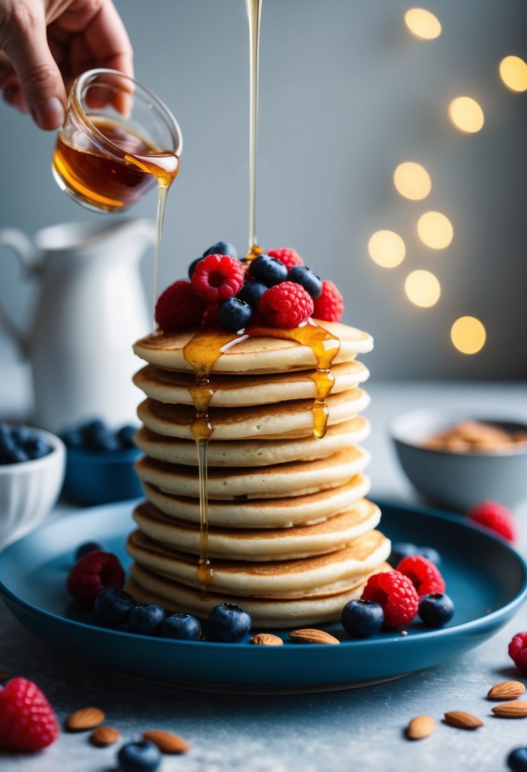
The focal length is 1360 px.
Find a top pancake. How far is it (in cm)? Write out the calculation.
Location: (247, 349)
Edges: (136, 351), (372, 346)
Size in pixels = √((372 − 136)² + (351 − 346)²) = 236 px
True size ≈ 9.7 cm
Depth = focal length × true size ÷ size in pixels = 1360 × 9.7 ÷ 236 = 55.9 cm
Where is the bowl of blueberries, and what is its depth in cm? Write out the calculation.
Location: (100, 463)
Edges: (93, 418), (107, 503)
Size in pixels = √((107 − 93)² + (503 − 418)²) = 86 px
True size ≈ 4.9 cm
Depth = focal length × true size ÷ size in pixels = 1360 × 4.9 ÷ 86 = 77.5 cm
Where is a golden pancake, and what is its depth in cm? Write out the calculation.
Location: (267, 572)
Edges: (128, 553), (376, 567)
Size in pixels = √((376 − 128)² + (567 − 553)²) = 248 px
True size ≈ 10.4 cm
Depth = focal length × true size ÷ size in pixels = 1360 × 10.4 ÷ 248 = 57.0 cm
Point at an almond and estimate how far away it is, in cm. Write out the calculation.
Location: (312, 636)
Edges: (289, 635), (337, 638)
Size in pixels = √((337 − 289)² + (638 − 635)²) = 48 px
True size ≈ 1.9 cm
Depth = focal length × true size ÷ size in pixels = 1360 × 1.9 ÷ 48 = 53.8 cm
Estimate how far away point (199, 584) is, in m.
0.566
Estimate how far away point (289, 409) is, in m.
0.562
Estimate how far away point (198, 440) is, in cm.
55.6
